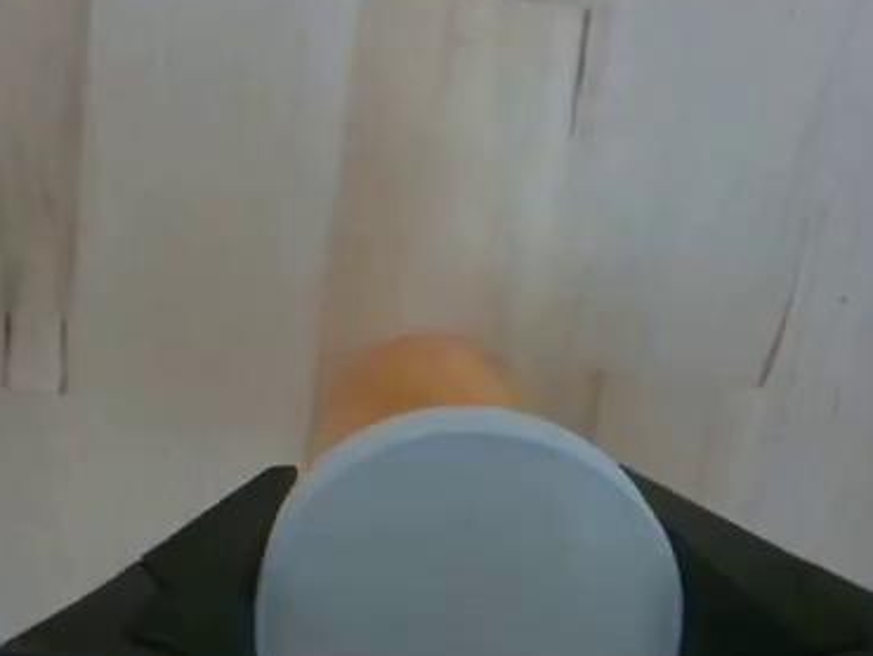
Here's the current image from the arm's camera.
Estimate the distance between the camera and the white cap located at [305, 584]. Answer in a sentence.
The white cap located at [305, 584] has a depth from the camera of 74 mm.
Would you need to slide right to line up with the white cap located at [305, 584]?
No
